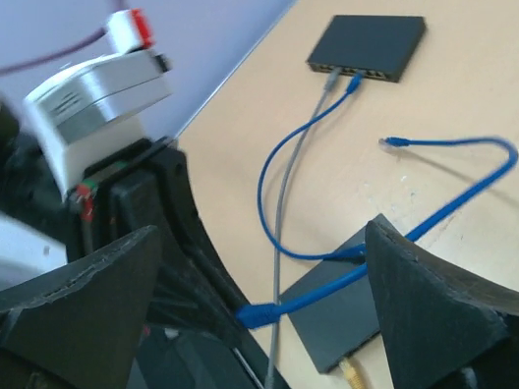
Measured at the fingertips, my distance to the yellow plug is 11.9 inches.
